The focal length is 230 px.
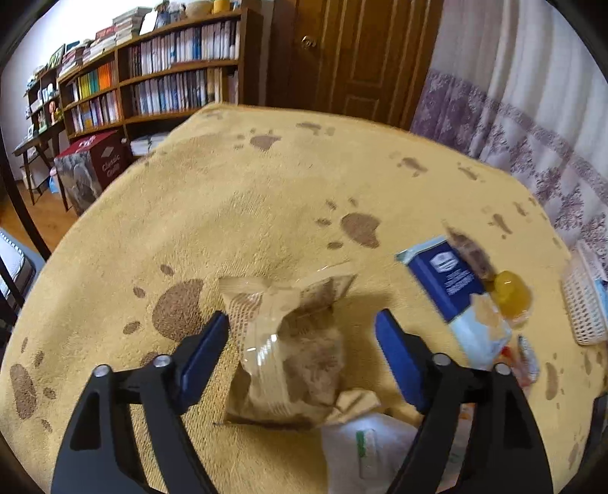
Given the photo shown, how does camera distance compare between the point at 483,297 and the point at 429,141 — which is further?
the point at 429,141

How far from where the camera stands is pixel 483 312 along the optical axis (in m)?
0.141

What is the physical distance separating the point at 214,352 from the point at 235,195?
0.152m

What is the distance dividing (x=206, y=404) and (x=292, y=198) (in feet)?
0.597

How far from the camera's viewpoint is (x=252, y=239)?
176 millimetres

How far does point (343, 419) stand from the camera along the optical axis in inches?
3.37

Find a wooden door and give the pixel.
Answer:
(353, 49)

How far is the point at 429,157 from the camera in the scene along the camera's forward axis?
347 mm

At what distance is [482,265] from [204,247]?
223 millimetres

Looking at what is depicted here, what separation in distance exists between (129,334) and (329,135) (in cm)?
35.8

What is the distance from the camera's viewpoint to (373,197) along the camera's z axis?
0.791ft

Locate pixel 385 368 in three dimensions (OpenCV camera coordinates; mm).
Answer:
(53, 75, 128)

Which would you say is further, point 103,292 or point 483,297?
point 483,297

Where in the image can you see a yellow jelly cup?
[509,293]

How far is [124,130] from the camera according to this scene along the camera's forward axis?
0.995 m

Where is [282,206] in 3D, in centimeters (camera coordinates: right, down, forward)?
(-1.8, -4.0, 20.8)

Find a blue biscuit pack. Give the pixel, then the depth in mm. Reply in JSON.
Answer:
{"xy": [452, 293], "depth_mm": 151}

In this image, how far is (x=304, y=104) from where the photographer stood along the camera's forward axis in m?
1.114

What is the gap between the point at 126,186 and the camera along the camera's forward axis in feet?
0.620

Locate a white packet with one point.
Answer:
[372, 448]

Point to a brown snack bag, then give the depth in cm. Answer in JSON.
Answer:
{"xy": [293, 353], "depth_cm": 8.9}

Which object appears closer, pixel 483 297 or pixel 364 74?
pixel 483 297

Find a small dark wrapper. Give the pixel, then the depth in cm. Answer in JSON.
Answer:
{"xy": [469, 251], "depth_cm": 15.9}
